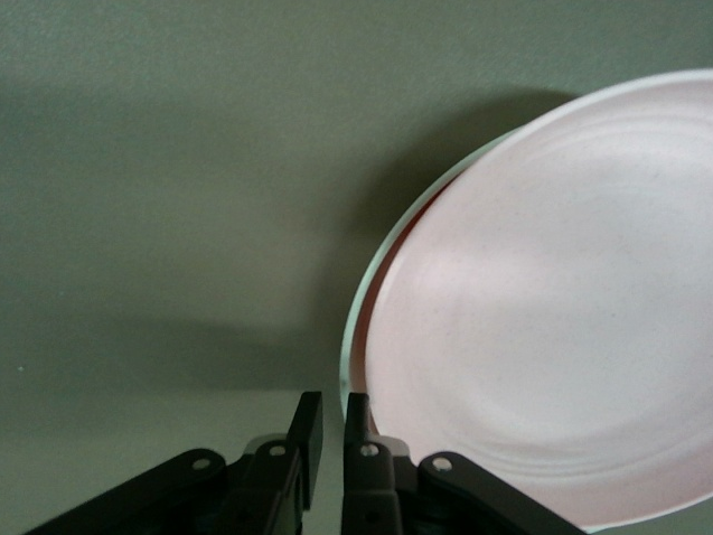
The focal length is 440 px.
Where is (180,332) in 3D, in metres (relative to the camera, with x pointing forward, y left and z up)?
(0.178, 0.072, -0.027)

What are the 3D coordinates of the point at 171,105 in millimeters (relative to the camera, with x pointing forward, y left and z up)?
(151, 64, 56)

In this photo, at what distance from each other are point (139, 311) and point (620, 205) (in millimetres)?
197

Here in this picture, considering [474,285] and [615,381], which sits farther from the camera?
[615,381]

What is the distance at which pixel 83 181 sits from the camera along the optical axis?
15.6 centimetres

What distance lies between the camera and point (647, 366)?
0.200 m

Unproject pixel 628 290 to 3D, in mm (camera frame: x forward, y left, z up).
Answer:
(187, -119, -10)

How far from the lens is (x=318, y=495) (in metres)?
0.214

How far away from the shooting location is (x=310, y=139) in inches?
6.26

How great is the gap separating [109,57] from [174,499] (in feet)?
0.450

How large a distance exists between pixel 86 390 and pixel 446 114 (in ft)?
0.604

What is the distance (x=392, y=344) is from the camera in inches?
6.90

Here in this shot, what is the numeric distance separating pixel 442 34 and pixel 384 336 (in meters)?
0.113

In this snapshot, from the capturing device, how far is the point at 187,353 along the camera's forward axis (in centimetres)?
18.2

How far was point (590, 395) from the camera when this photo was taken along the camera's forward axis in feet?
0.668

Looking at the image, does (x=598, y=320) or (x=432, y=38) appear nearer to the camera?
(x=432, y=38)

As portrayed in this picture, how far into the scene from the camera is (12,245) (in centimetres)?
16.0

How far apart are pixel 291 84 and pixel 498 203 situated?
87 millimetres

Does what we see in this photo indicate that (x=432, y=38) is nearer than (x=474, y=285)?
Yes

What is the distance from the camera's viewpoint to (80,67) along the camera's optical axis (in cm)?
14.4

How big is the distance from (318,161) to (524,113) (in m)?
0.080

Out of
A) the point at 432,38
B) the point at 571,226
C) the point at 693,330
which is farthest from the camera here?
the point at 693,330

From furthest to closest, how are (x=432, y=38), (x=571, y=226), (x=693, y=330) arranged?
1. (x=693, y=330)
2. (x=571, y=226)
3. (x=432, y=38)
